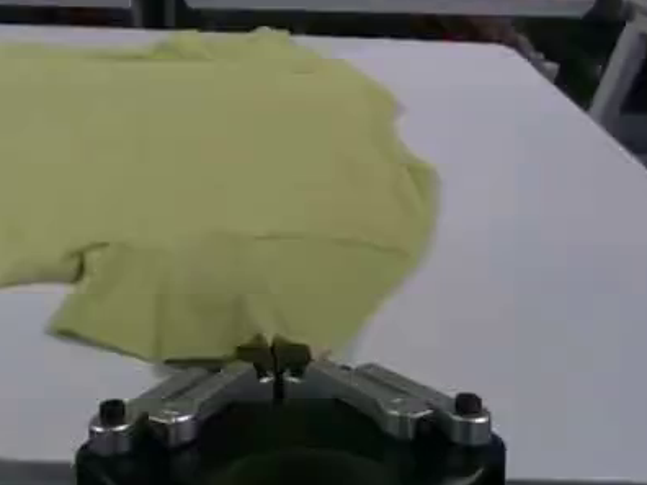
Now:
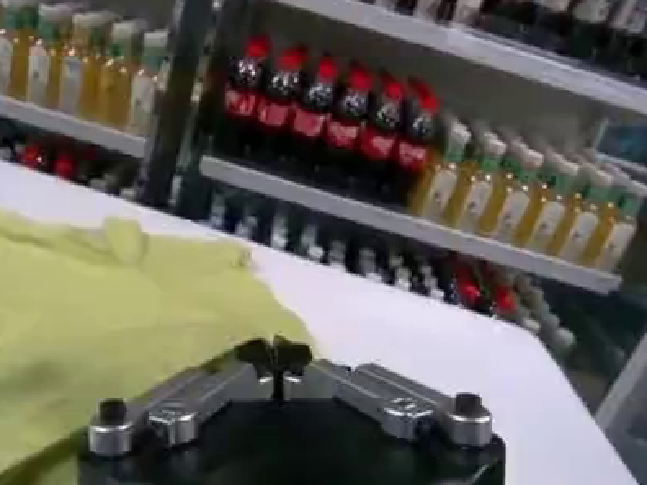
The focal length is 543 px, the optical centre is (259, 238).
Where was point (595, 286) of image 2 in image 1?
[571, 11]
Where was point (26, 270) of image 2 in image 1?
[109, 91]
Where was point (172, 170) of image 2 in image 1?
[162, 12]
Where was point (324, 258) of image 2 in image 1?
hidden
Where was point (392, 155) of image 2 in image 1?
out of view
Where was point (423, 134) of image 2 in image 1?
out of view
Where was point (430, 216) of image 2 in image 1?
out of view
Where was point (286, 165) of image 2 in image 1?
out of view
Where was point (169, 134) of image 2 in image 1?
out of view
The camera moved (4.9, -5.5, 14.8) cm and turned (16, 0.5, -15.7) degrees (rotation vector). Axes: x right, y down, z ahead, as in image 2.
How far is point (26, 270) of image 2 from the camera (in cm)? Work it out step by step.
Match in image 1: (109, 91)
Lens distortion: small
Without the rotation = (109, 91) rotated by (-16, -0.5, 15.7) degrees = (134, 210)
Disparity in x = 134 - 26 = 108 px
Pixels from centre = 134 - 259 = -125 px
Depth = (focal length × move right - pixels from centre × move ahead) / disparity = (543 × 4.9 - (-125) × 14.8) / 108 = (2660.7 - (-1850)) / 108 = 4510.7 / 108 = 41.8 cm
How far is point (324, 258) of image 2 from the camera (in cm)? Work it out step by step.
Match in image 1: hidden, so can't triangulate
Estimated depth ≈ 119.0 cm
